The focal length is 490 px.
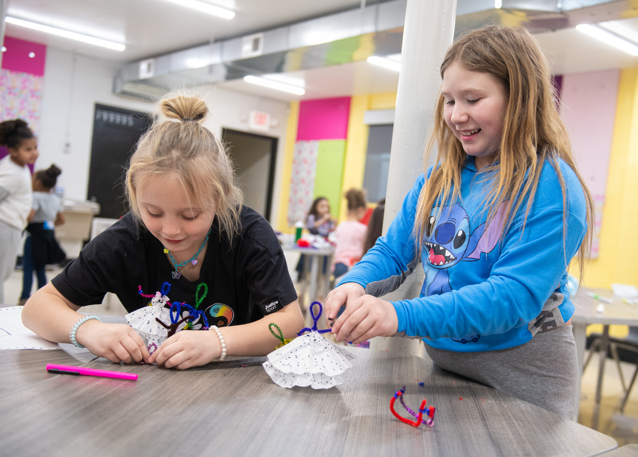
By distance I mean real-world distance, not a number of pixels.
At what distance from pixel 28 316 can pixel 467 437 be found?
0.89m

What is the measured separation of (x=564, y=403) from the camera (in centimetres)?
93

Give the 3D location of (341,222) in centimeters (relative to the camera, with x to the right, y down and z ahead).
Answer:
(32, -9, 718)

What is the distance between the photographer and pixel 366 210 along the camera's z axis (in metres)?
5.77

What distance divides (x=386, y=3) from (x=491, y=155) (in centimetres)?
354

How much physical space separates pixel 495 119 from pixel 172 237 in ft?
2.17

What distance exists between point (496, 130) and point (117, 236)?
0.83m

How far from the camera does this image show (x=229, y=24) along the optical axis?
17.7 ft

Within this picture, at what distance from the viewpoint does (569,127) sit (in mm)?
1149

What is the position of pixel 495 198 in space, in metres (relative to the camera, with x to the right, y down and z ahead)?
(0.33, -0.06, 0.91)

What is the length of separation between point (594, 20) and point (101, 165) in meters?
6.54

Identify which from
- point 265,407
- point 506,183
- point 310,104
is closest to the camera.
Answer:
point 265,407

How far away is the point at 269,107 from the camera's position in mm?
8727

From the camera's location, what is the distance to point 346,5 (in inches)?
184

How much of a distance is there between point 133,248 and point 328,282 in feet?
14.8

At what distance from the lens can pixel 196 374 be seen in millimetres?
863

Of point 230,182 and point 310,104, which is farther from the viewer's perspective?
point 310,104

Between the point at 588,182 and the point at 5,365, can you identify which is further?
the point at 588,182

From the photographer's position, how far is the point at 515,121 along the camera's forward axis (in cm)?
91

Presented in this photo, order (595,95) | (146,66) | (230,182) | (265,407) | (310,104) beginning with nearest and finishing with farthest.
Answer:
(265,407)
(230,182)
(595,95)
(146,66)
(310,104)

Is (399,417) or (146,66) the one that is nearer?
(399,417)

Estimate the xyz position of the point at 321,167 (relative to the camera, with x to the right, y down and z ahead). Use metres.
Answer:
(0.04, -1.00, 8.12)

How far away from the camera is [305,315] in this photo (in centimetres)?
504
